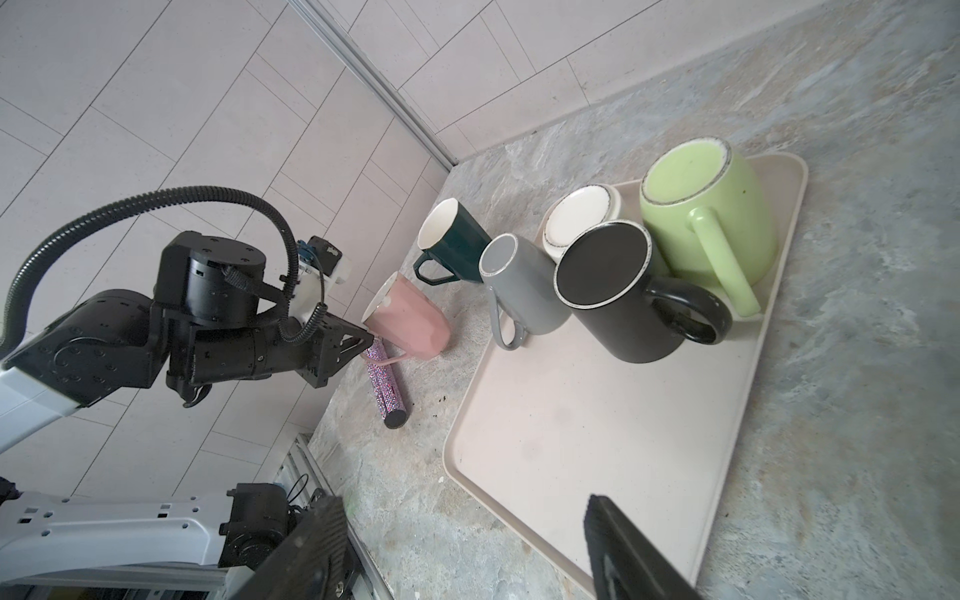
For the white mug at (591, 205) and the green mug at (708, 219), the object closer to the fingertips of the gripper is the green mug.
The position of the tray at (575, 423), relative to the white mug at (591, 205) in the camera's left/right, up/down and forward/back directions, is 2 cm to the left, 20 cm down and 0 cm forward.
From the black mug at (625, 303), the jaws are off to the left as seen in the photo.
In this shot, the vertical image direction of the black mug at (625, 303) with respect to the white mug at (591, 205) is down.
